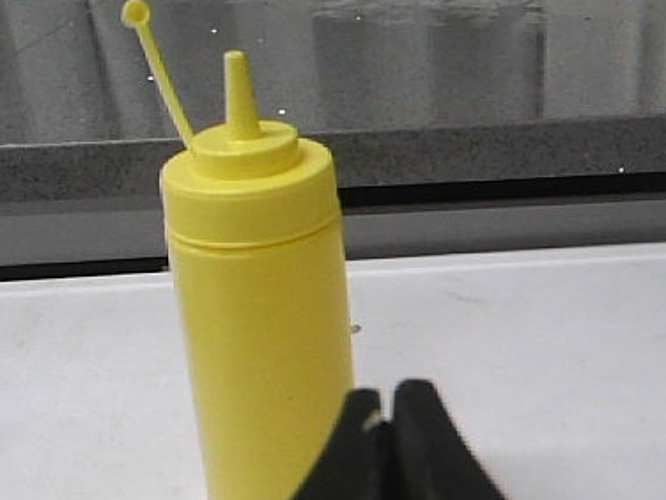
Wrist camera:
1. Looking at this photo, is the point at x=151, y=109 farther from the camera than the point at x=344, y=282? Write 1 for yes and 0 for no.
1
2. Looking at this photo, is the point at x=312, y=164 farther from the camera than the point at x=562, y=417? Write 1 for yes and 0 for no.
0
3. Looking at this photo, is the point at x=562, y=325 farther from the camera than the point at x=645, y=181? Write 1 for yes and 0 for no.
0
